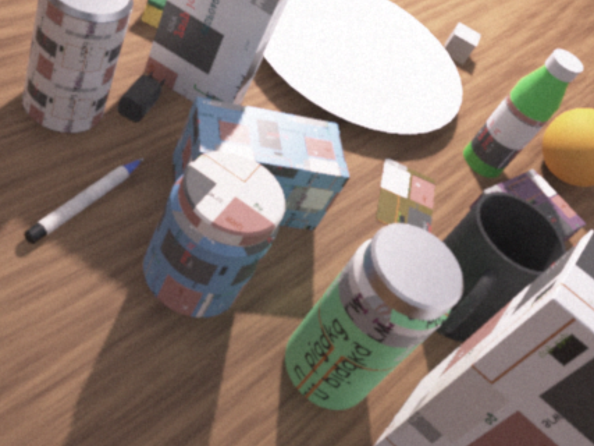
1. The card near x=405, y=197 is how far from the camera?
68.5 cm
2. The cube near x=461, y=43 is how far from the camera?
86.1 cm
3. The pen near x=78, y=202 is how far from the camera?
52.3 cm
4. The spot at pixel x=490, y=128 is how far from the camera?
72.5 cm
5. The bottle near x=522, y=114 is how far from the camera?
69.4 cm
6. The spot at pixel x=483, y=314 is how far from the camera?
57.0 cm
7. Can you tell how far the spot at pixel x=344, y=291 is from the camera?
44.7 cm
